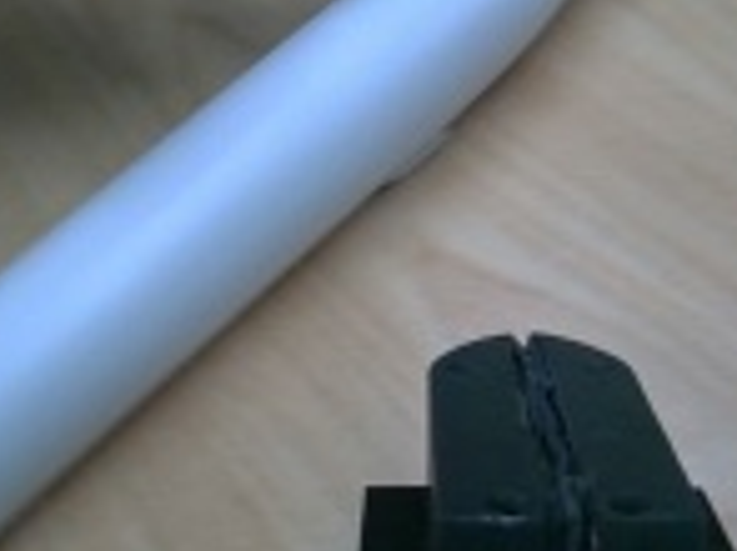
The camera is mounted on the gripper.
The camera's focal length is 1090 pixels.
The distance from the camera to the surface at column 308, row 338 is 0.16 meters.
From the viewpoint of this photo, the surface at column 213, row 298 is 0.15 meters away.
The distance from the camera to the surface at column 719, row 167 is 0.16 meters.
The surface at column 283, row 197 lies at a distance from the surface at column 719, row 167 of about 0.06 meters.
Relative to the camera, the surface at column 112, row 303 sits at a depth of 0.14 meters.
